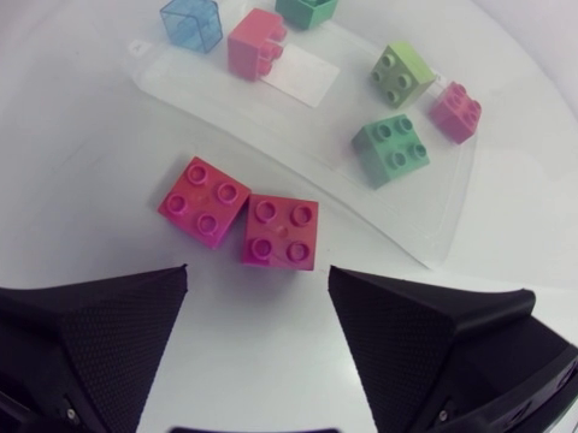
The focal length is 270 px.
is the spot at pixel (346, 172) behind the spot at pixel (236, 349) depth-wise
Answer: yep
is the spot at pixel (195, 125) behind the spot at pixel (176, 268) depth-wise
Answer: yep
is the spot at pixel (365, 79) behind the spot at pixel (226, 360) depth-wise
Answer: yep
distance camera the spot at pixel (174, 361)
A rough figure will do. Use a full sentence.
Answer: The spot at pixel (174, 361) appears at a camera distance of 0.12 m.
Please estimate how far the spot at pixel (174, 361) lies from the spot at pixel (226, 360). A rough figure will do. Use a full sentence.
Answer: Measured in 3D, the distance from the spot at pixel (174, 361) to the spot at pixel (226, 360) is 0.03 m.
